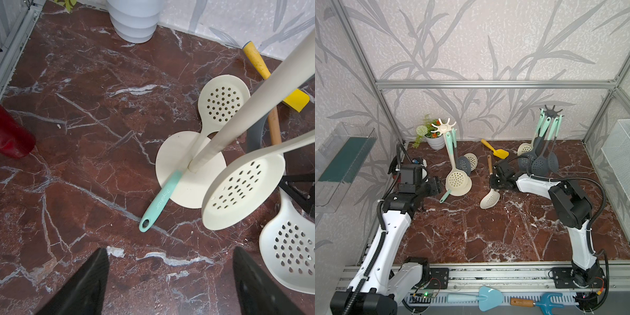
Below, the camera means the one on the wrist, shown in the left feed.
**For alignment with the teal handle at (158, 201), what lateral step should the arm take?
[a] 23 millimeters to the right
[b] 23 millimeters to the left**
b

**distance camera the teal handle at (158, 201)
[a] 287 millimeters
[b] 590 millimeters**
a

